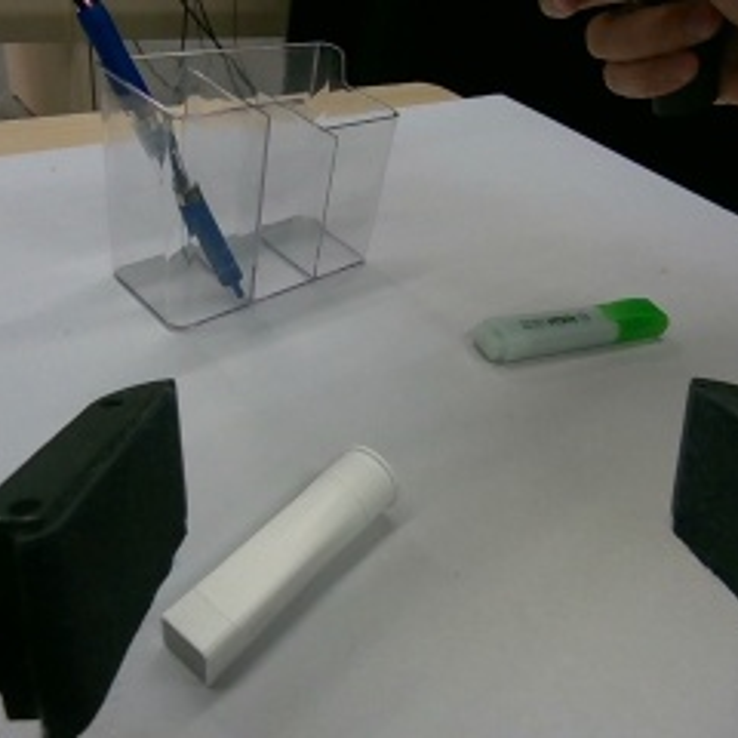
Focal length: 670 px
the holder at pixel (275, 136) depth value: 28 cm
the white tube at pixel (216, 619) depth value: 19 cm
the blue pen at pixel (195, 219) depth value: 27 cm
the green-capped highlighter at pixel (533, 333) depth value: 33 cm
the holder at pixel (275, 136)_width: 13 cm
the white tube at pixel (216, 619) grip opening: 2 cm
